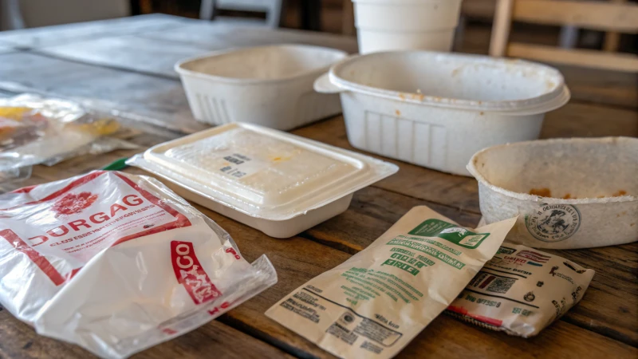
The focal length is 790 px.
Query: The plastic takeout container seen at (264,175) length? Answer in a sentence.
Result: End to end, the plastic takeout container seen at (264,175) spans about 8.0 in.
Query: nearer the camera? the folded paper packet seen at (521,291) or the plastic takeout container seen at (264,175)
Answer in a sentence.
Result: Looking at the folded paper packet seen at (521,291) and the plastic takeout container seen at (264,175), the camera sits closer to the folded paper packet.
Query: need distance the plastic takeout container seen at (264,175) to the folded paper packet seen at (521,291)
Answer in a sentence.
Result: As the crow flies, the plastic takeout container seen at (264,175) to the folded paper packet seen at (521,291) is 8.2 in.
